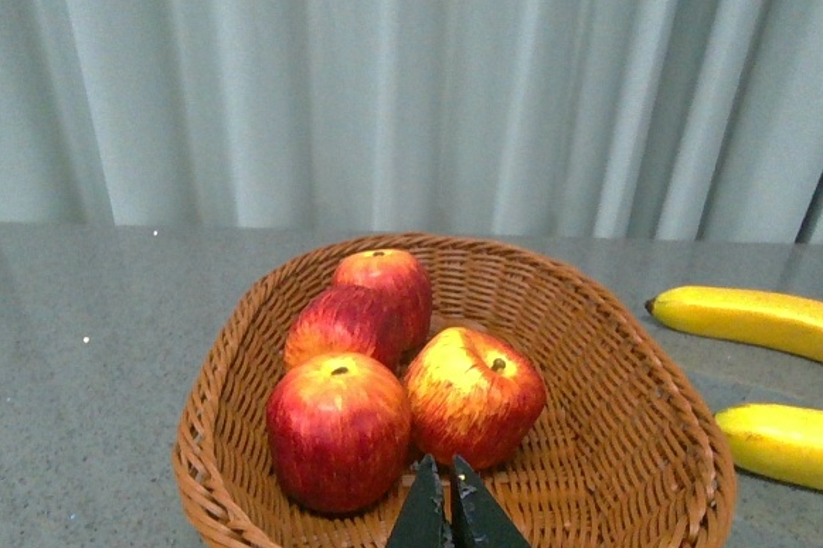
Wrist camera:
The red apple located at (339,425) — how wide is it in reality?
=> About 0.063 m.
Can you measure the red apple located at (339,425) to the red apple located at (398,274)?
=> About 0.142 m.
